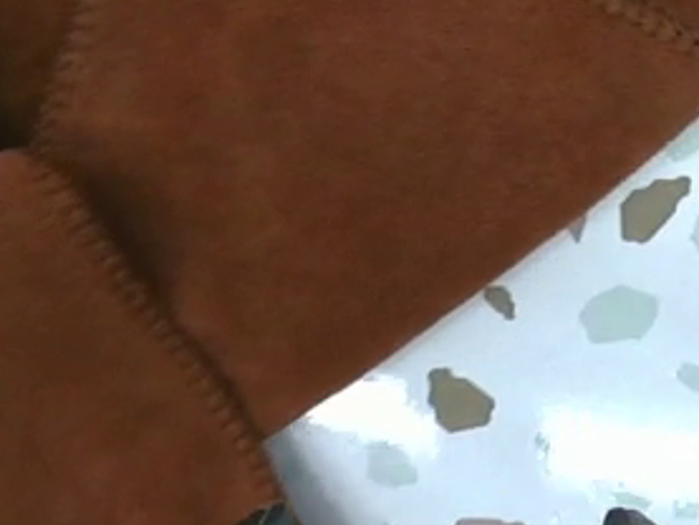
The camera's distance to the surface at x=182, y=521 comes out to 25 centimeters.
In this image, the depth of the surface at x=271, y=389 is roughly 25 centimeters.
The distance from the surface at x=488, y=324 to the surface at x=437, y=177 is 4 centimeters.
